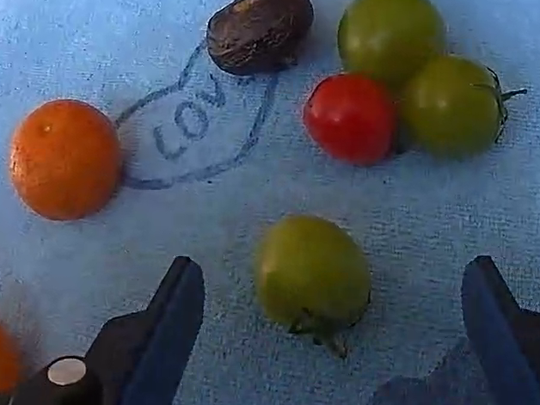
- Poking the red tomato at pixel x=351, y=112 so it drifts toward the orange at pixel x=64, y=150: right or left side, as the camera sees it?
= right
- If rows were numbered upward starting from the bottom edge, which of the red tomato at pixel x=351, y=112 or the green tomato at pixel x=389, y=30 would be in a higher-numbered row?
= the green tomato
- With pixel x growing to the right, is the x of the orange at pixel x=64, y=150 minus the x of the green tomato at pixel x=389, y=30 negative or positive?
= negative
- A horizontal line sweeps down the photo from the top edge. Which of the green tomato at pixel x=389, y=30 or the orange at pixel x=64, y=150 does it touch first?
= the green tomato
